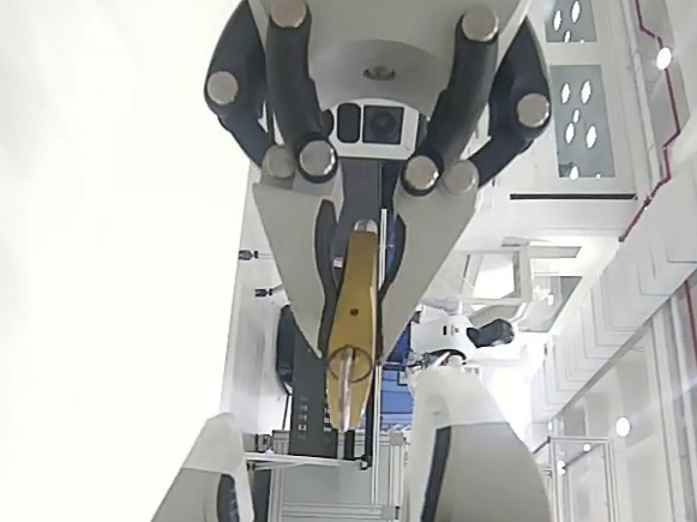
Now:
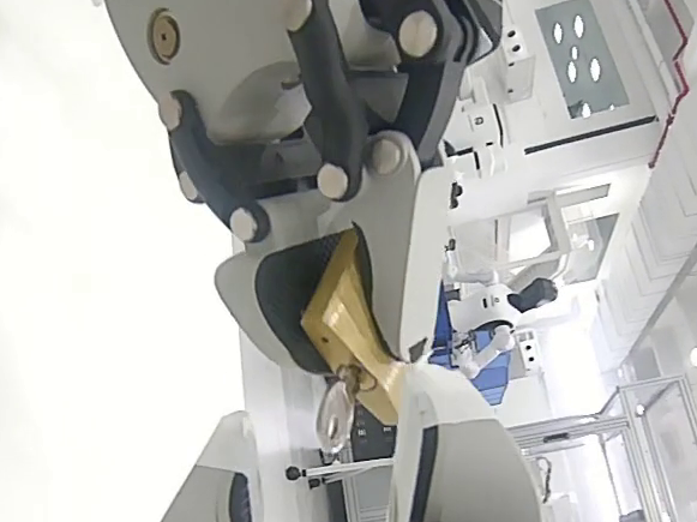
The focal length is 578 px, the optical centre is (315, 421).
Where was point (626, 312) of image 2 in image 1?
[568, 370]
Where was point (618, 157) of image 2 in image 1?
[593, 224]
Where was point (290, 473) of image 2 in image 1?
hidden
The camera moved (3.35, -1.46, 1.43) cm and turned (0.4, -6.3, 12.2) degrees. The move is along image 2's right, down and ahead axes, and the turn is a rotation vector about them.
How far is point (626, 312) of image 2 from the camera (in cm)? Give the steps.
Match in image 1: (568, 370)
Lens distortion: small
Corrected for the turn = (568, 370) rotated by (-0.4, 6.3, -12.2) degrees = (630, 309)
Disparity in x = 630 - 626 = 4 px, too small to triangulate
Depth by eye ≈ 592.2 cm
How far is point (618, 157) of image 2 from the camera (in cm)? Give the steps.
Match in image 1: (593, 224)
Lens distortion: small
Corrected for the turn = (593, 224) rotated by (-0.4, 6.3, -12.2) degrees = (623, 153)
Disparity in x = 623 - 618 = 5 px, too small to triangulate
Depth by eye ≈ 550.9 cm
